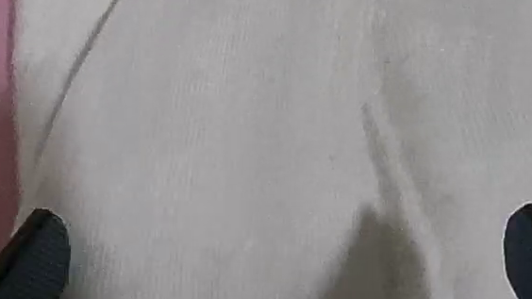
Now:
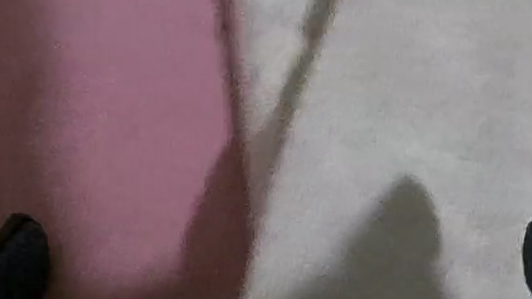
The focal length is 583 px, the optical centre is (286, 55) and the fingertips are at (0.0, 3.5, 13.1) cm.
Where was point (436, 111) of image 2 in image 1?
[205, 125]
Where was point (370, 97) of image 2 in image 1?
[124, 128]
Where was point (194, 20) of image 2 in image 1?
out of view
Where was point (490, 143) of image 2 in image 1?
[278, 143]
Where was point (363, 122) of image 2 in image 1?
[114, 153]
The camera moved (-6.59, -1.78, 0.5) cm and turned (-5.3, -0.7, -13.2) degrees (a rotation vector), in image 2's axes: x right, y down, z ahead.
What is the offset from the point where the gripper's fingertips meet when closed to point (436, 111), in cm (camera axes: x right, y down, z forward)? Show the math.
In image 1: (205, 125)
Lens distortion: small
With the camera's turn undone = (205, 125) rotated by (5.3, 0.7, 13.2) degrees = (205, 52)
Parallax in x = 205 - 436 = -231 px
Pixels from centre = 205 - 286 = -81 px
Depth = (focal length * move right - pixels from centre * move ahead) / parallax = (583 * (-6.59) - (-81) * 0.5) / (-231) = (-3841.97 - (-40.5)) / (-231) = -3801.47 / (-231) = 16.5 cm
Right of the camera: about 4.4 cm
Down from the camera: about 1.6 cm
From the fingertips = (right, down, depth) - fingertips = (4.4, 1.6, 16.5) - (0.0, 3.5, 13.1) = (4.4, -1.9, 3.4) cm
Is that point where the fingertips would close? no
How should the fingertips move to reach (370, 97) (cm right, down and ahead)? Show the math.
In image 1: (124, 128)
Lens distortion: small
With the camera's turn undone = (124, 128) rotated by (5.3, 0.7, 13.2) degrees = (126, 36)
Parallax in x = 126 - 370 = -244 px
Pixels from centre = 126 - 286 = -160 px
Depth = (focal length * move right - pixels from centre * move ahead) / parallax = (583 * (-6.59) - (-160) * 0.5) / (-244) = (-3841.97 - (-80)) / (-244) = -3761.97 / (-244) = 15.4 cm
Right of the camera = (x - centre x) * depth / focal length = (370 - 286) * 15.4 / 583 = 2.2 cm
Down from the camera = (y - centre y) * depth / focal length = (97 - 55) * 15.4 / 583 = 1.1 cm
From the fingertips = (right, down, depth) - fingertips = (2.2, 1.1, 15.4) - (0.0, 3.5, 13.1) = (2.2, -2.4, 2.3) cm
Is that point where the fingertips would close? no
